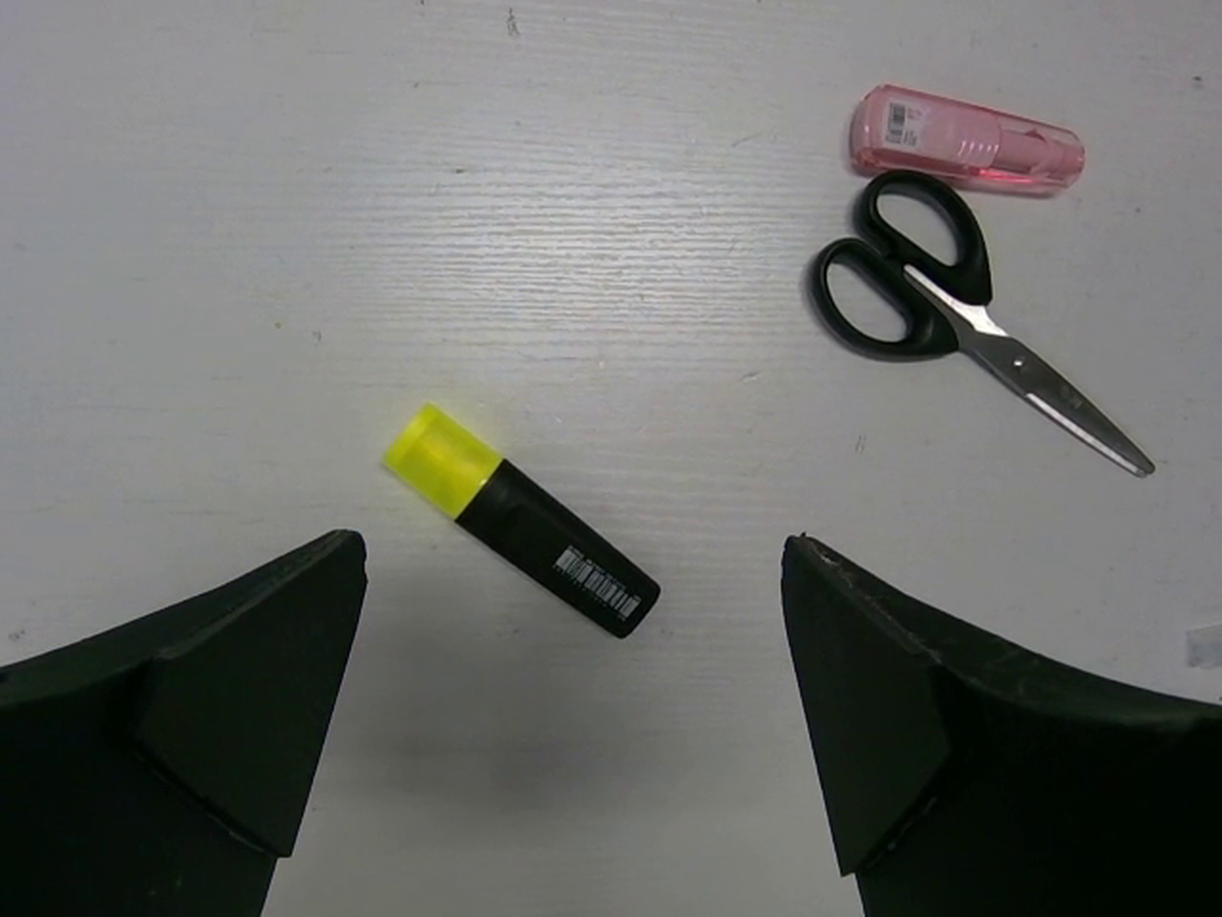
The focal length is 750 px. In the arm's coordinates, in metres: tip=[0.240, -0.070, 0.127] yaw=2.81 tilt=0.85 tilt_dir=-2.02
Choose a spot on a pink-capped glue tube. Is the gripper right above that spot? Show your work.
Pink-capped glue tube: at (905, 128)
Going straight down, the gripper lands at: (542, 503)
Error right in the picture ≈ 0.125 m
Error up in the picture ≈ 0.128 m
Picture right, in the arm's axes = (cos(yaw), sin(yaw)) = (cos(2.81), sin(2.81)) = (-0.946, 0.326)
Picture up, in the arm's axes = (-sin(yaw), cos(yaw)) = (-0.326, -0.946)
Move = error right · picture right + error up · picture up = 0.125 · (-0.946, 0.326) + 0.128 · (-0.326, -0.946) = (-0.160, -0.080) m
Goal = tip + move = (0.240, -0.070) + (-0.160, -0.080) = (0.080, -0.150) m
Distance to move = √((-0.160)² + (-0.080)²) = 0.179 m
Lined up (within 0.02 m)? 0.179 ≥ 0.02, so no
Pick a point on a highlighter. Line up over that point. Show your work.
Highlighter: at (447, 467)
Going straight down, the gripper lands at: (542, 503)
Error right in the picture ≈ -0.030 m
Error up in the picture ≈ 0.012 m
Picture right, in the arm's axes = (cos(yaw), sin(yaw)) = (cos(2.81), sin(2.81)) = (-0.946, 0.326)
Picture up, in the arm's axes = (-sin(yaw), cos(yaw)) = (-0.326, -0.946)
Move = error right · picture right + error up · picture up = -0.030 · (-0.946, 0.326) + 0.012 · (-0.326, -0.946) = (0.024, -0.021) m
Goal = tip + move = (0.240, -0.070) + (0.024, -0.021) = (0.264, -0.091) m
Distance to move = √(0.024² + (-0.021)²) = 0.032 m
Lined up before moving (within 0.02 m)? 0.032 ≥ 0.02, so no
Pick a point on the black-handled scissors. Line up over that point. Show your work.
Black-handled scissors: at (940, 300)
Going straight down, the gripper lands at: (542, 503)
Error right in the picture ≈ 0.145 m
Error up in the picture ≈ 0.071 m
Picture right, in the arm's axes = (cos(yaw), sin(yaw)) = (cos(2.81), sin(2.81)) = (-0.946, 0.326)
Picture up, in the arm's axes = (-sin(yaw), cos(yaw)) = (-0.326, -0.946)
Move = error right · picture right + error up · picture up = 0.145 · (-0.946, 0.326) + 0.071 · (-0.326, -0.946) = (-0.160, -0.020) m
Goal = tip + move = (0.240, -0.070) + (-0.160, -0.020) = (0.080, -0.090) m
Distance to move = √((-0.160)² + (-0.020)²) = 0.161 m
Lined up before moving (within 0.02 m)? 0.161 ≥ 0.02, so no
